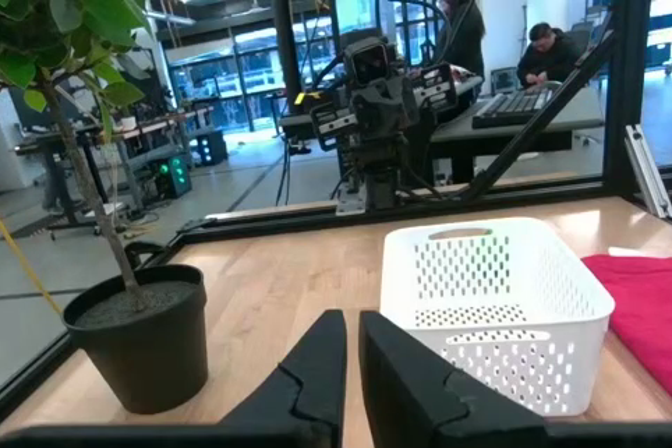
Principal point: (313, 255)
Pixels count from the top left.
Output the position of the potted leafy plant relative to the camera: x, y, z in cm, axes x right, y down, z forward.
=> (-16.9, -12.4, 26.2)
